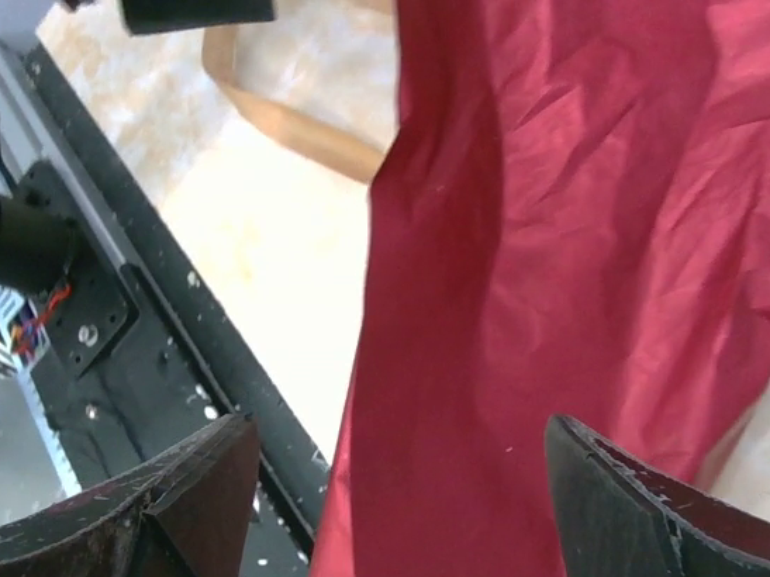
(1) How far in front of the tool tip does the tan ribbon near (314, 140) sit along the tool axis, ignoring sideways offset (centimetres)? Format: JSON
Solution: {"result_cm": 26.2}
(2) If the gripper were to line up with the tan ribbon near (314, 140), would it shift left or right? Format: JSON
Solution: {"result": "left"}
